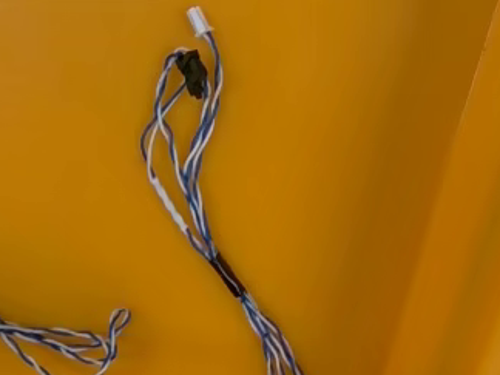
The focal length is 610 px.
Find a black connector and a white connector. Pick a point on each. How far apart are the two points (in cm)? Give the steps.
Black connector: pixel (196, 79), depth ~ 18.8 cm
White connector: pixel (196, 20), depth ~ 18.9 cm
Gap across the image ~ 1.9 cm
Depth gap = 18.9 - 18.8 = 0.1 cm
Distance = sqrt(gap across the image**2 + depth gap**2) = sqrt(1.9**2 + 0.1**2) = 1.9 cm
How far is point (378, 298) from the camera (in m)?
0.231
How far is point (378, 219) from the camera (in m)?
0.221
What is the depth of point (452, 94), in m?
0.209
